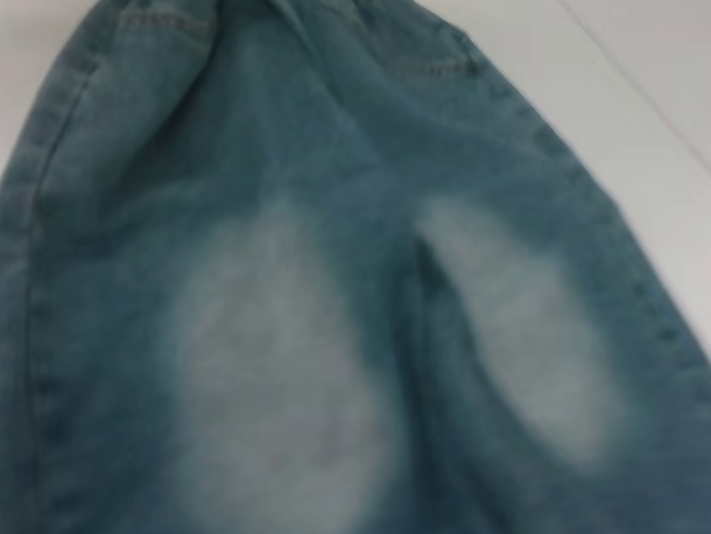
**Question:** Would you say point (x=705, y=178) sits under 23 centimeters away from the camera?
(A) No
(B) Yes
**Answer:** (A)

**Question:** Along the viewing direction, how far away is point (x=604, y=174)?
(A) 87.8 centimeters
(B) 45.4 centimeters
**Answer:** (B)

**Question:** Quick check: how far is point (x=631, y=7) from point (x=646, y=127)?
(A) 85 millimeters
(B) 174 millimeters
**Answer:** (B)

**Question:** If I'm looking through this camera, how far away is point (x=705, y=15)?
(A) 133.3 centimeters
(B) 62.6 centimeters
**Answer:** (B)

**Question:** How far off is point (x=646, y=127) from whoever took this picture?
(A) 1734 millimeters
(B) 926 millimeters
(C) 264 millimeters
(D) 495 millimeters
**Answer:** (D)

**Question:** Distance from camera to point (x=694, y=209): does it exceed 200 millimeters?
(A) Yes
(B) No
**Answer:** (A)

